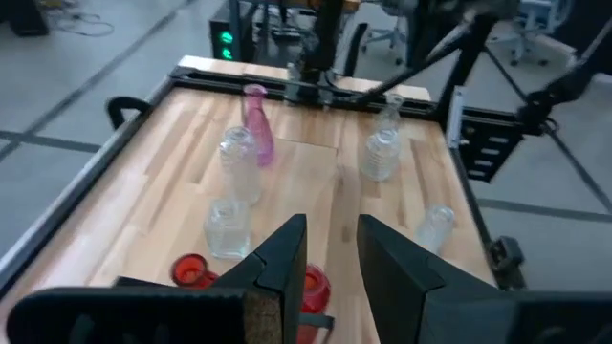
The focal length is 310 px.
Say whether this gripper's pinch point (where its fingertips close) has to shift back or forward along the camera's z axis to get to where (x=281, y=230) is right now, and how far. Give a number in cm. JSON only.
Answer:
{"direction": "back", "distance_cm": 2.0}

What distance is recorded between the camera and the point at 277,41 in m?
2.906

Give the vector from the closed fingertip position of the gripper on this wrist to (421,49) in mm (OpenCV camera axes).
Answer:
(139, -184, 295)

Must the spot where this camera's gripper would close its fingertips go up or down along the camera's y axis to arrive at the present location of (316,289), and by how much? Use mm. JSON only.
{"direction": "down", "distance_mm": 91}

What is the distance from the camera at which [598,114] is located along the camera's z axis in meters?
2.770

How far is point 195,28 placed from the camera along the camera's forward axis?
3295 mm

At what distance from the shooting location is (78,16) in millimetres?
3227

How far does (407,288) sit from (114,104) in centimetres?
80.7

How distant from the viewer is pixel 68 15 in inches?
125.78

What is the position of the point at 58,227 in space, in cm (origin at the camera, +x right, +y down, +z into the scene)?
(-41.0, 8.8, 50.4)

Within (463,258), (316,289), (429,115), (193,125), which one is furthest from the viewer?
(429,115)

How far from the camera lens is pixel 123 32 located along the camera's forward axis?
10.054 ft

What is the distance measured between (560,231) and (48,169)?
9.512 ft

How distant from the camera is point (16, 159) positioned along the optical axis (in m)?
1.740

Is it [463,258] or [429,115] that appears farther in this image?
[429,115]

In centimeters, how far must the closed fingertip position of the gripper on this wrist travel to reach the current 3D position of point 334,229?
45.5

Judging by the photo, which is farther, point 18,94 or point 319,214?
point 18,94

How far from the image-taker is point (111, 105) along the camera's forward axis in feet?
2.301

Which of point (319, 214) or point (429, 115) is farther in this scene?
point (429, 115)

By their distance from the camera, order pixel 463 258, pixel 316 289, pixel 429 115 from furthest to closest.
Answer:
pixel 429 115
pixel 463 258
pixel 316 289

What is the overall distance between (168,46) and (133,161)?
2779 millimetres

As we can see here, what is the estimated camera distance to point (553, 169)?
2.129 m

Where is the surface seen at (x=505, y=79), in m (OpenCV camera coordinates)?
(1.925, -0.927, 2.991)

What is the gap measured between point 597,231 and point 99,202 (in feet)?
7.808

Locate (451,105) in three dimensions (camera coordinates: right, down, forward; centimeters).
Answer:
(35.6, -17.1, 76.2)

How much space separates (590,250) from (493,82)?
6.013ft

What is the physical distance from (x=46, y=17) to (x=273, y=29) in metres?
2.302
